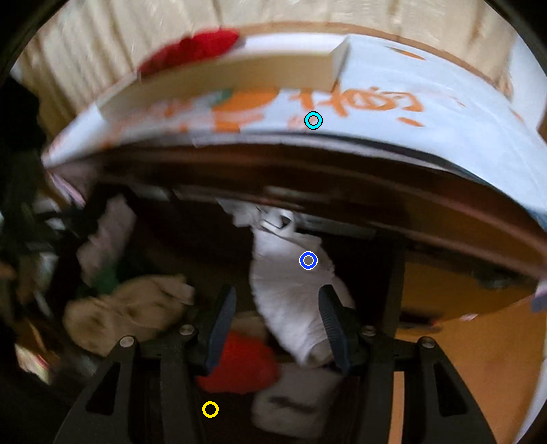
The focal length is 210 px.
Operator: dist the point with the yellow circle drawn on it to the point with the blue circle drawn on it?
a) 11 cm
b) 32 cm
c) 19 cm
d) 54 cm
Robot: c
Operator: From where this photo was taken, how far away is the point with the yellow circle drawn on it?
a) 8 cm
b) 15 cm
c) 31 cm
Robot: b
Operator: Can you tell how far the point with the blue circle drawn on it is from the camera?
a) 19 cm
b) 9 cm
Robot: a
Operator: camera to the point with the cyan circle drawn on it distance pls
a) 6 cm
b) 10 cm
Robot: b
